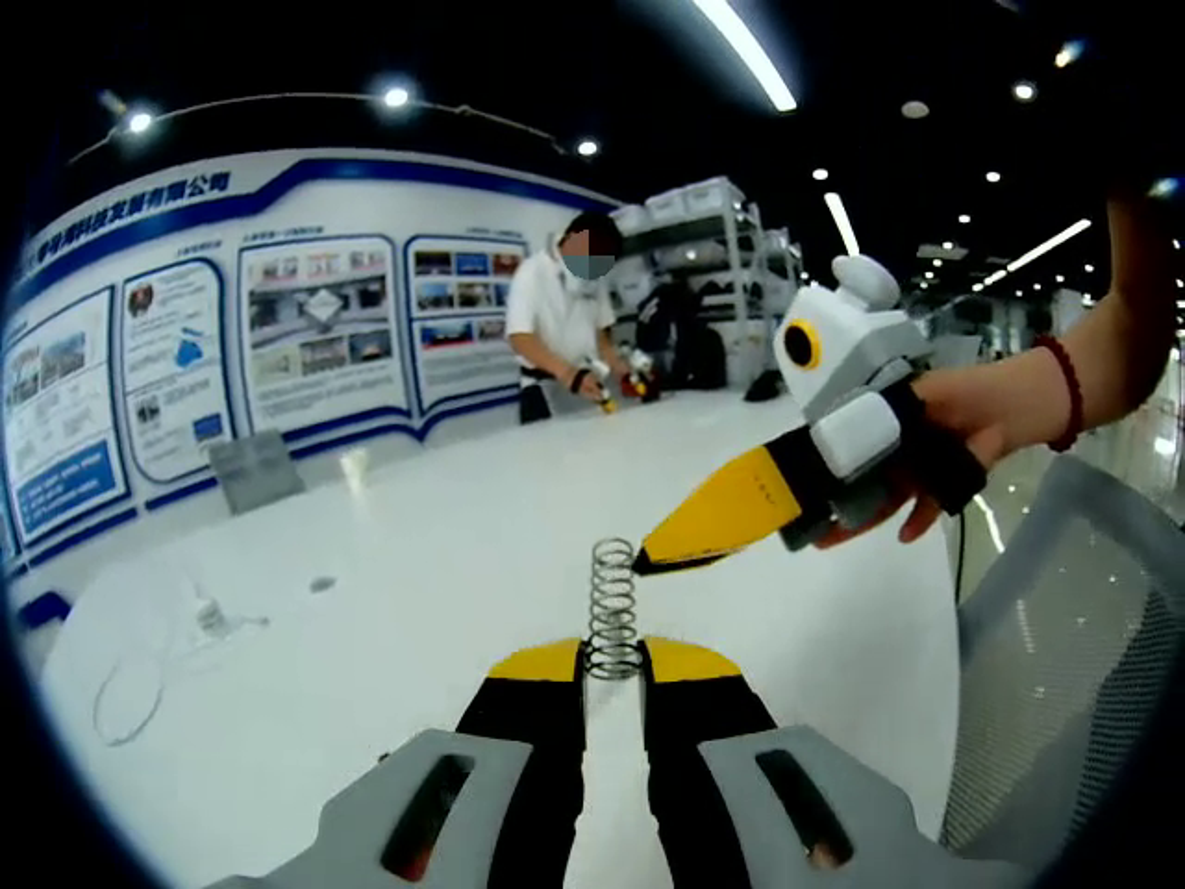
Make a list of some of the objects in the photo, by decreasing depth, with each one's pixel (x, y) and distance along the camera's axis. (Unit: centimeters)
- white storage bin: [630, 265], 292.2 cm
- white storage bin: [632, 291], 262.4 cm
- black backpack: [698, 350], 239.9 cm
- white storage bin: [628, 219], 237.8 cm
- white storage bin: [671, 206], 217.8 cm
- white storage bin: [715, 195], 193.2 cm

